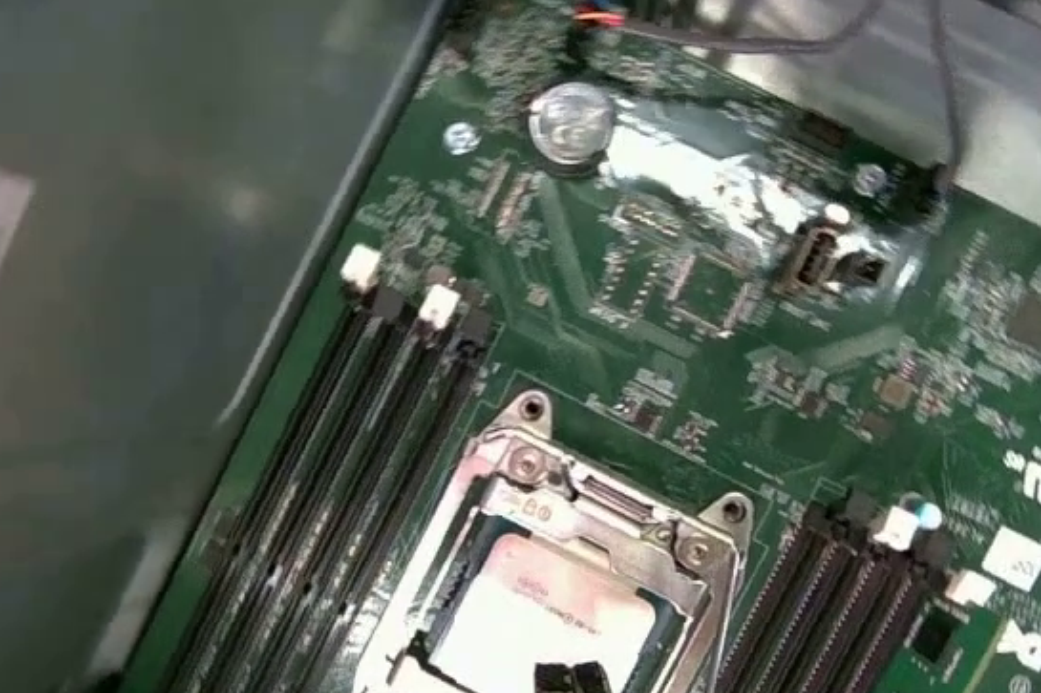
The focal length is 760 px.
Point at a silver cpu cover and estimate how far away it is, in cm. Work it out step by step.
Position in the image: (545, 560)
Edge pixels: (412, 558), (687, 692)
Apparent size = sqrt((687 - 412)^2 + (692 - 558)^2) = 306 px
Real size: about 7.5 cm
Depth = focal length * real size / apparent size = 760 * 7.5 / 306 = 18.6 cm
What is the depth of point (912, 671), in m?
0.174
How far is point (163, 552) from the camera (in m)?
0.190
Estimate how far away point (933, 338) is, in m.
0.184
